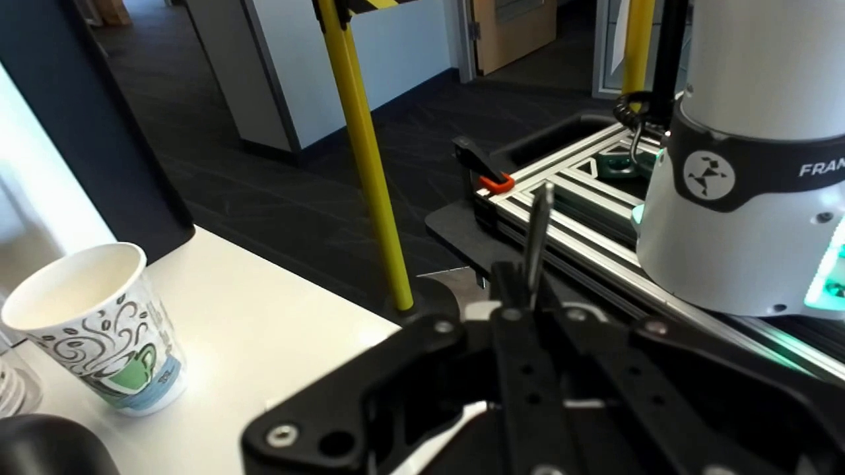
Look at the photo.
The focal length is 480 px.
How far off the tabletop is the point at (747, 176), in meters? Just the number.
0.115
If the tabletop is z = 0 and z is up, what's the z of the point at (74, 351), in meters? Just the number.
0.088
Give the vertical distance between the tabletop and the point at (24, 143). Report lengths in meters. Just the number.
0.165
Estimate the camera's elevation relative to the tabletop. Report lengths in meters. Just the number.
0.299
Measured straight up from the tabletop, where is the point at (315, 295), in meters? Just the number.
0.000
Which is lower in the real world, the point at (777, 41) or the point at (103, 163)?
point at (103, 163)
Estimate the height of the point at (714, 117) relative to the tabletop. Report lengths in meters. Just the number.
0.148
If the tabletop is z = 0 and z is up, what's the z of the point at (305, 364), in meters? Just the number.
0.000
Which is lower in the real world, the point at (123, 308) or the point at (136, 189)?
point at (136, 189)
